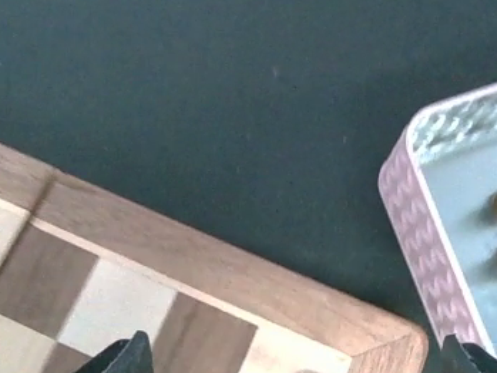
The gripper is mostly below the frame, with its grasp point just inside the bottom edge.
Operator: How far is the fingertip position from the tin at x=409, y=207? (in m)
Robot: 0.11
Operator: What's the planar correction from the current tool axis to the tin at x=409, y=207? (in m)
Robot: 0.04 to the right, then 0.02 down
